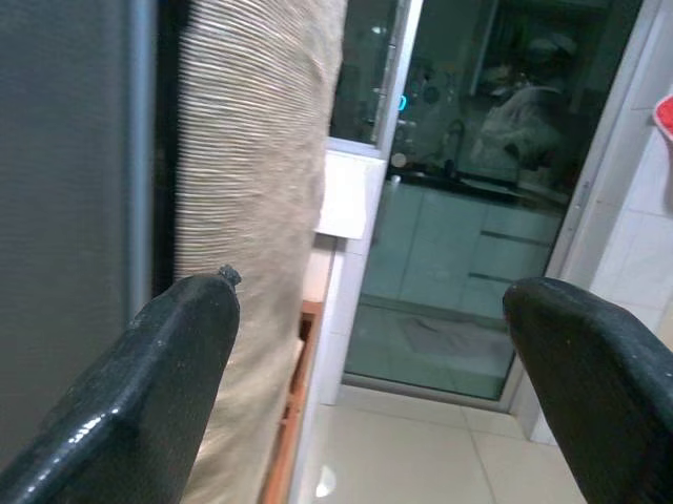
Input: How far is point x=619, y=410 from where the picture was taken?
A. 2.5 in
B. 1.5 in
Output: A. 2.5 in
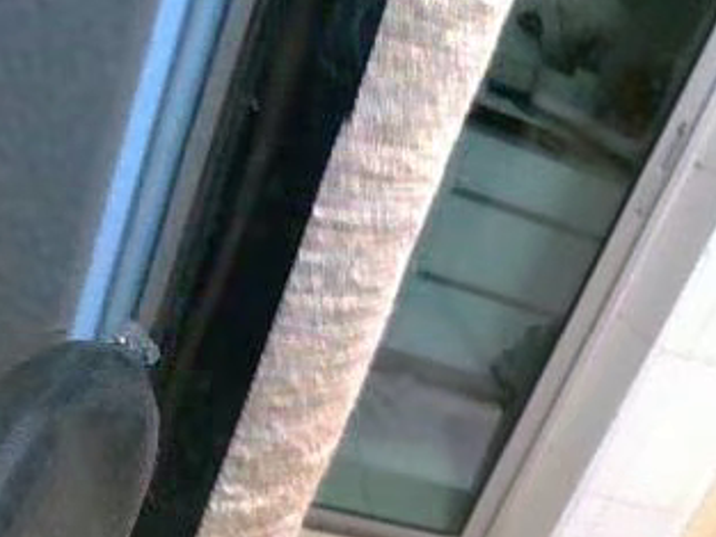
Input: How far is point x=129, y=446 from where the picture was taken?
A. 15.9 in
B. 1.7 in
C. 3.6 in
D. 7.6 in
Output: C. 3.6 in
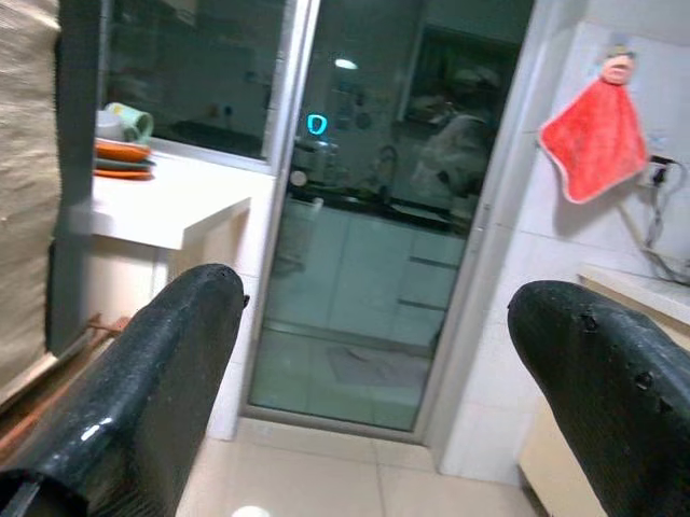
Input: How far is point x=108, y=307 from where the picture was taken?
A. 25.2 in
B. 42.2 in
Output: A. 25.2 in
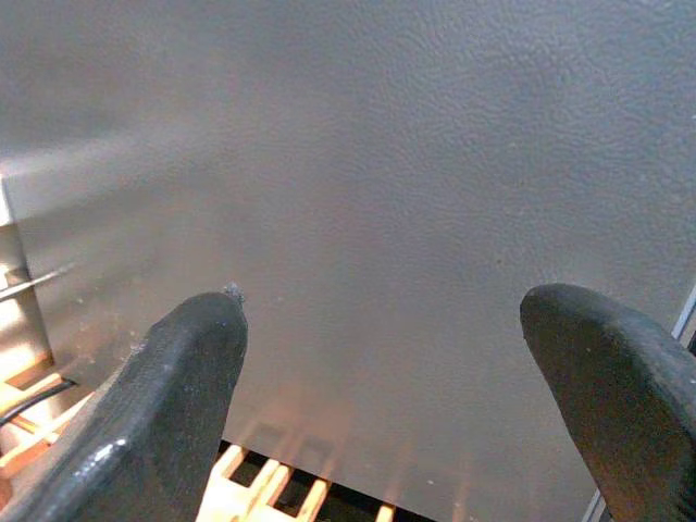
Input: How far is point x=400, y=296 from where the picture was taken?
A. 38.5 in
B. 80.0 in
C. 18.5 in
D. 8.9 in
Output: D. 8.9 in
